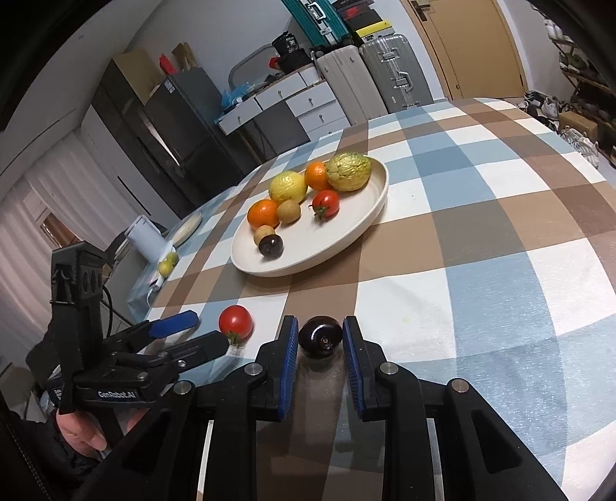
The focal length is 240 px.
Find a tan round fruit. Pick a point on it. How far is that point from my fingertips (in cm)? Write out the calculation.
Where the fingertips would meet: at (320, 331), depth ≈ 12.9 cm
Tan round fruit: at (289, 211), depth ≈ 27.6 cm
Forward = object depth - fingertip depth = 27.6 - 12.9 = 14.7 cm
Right of the fingertips ≈ -3.6 cm
Down from the fingertips ≈ -10.2 cm
Total distance = sqrt(forward^2 + right^2 + down^2) = sqrt(14.7^2 + (-3.6)^2 + (-10.2)^2) = 18.3 cm
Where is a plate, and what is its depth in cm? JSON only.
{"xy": [311, 242], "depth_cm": 24.4}
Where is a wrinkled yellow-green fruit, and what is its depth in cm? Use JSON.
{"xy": [349, 169], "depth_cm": 24.1}
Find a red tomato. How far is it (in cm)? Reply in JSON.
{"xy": [236, 324], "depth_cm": 18.6}
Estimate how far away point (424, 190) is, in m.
0.218
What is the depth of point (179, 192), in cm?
258.9
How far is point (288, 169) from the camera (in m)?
0.476
